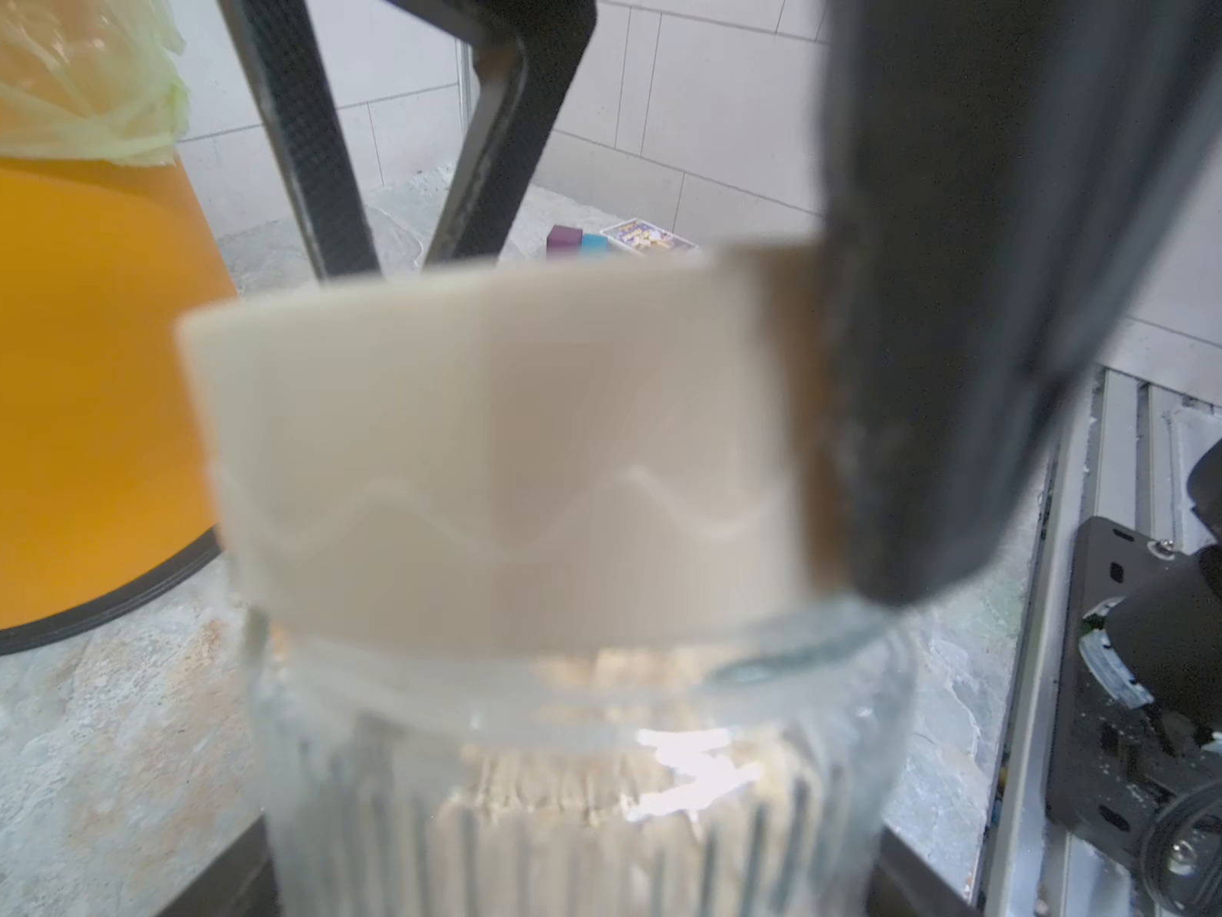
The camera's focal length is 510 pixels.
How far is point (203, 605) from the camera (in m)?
0.253
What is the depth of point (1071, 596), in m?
0.280
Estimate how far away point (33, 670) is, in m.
0.229
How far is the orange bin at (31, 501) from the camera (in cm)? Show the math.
Real span: about 19.1 cm
Edges: (44, 161), (44, 641)
Apparent span = 641 - 161 = 480 px
Depth = focal length * real span / apparent span = 510 * 19.1 / 480 = 20.3 cm
